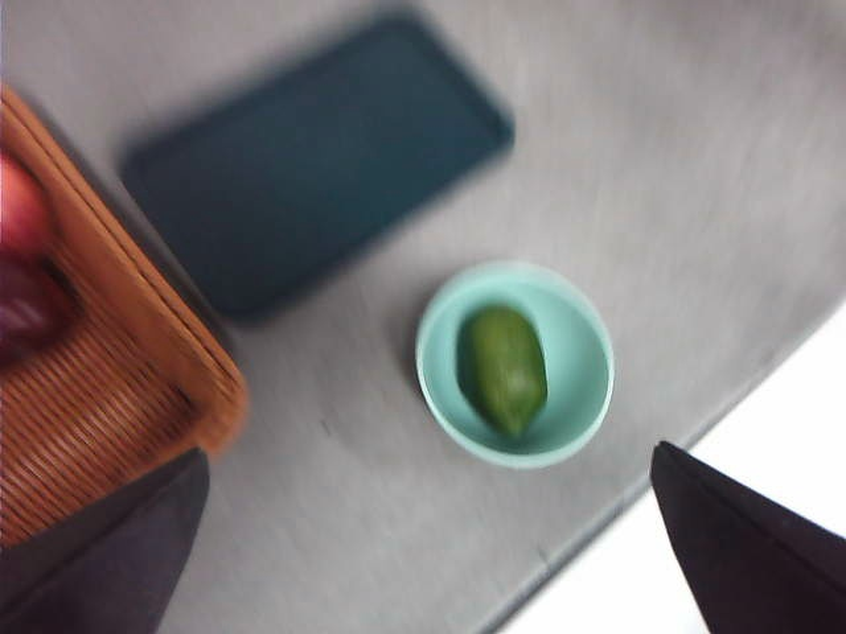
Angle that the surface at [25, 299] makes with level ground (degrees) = 31
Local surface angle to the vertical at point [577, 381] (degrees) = 33
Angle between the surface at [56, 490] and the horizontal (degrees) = 1
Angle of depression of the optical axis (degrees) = 70
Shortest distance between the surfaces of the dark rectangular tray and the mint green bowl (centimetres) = 6.4
